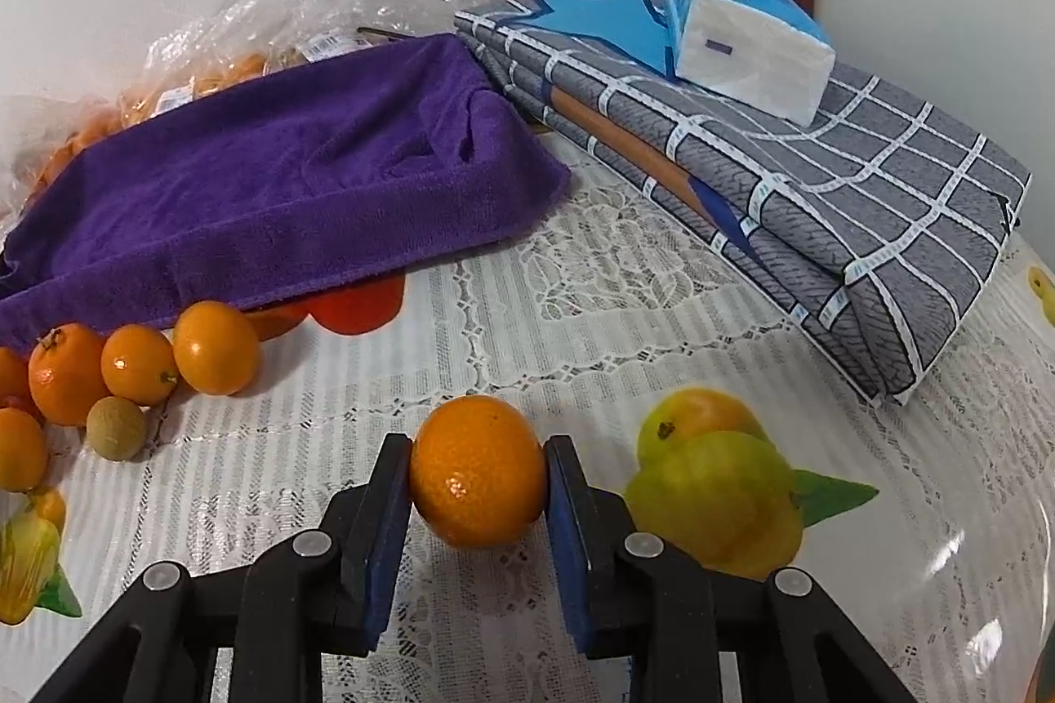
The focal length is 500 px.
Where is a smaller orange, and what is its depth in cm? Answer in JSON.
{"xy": [477, 471], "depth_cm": 10.2}
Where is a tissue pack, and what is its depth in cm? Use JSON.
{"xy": [746, 41], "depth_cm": 20.6}
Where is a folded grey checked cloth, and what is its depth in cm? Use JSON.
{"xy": [795, 184], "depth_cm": 15.1}
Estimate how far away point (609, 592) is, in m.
0.070
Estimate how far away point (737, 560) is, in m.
0.104
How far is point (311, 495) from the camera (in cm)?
13.7
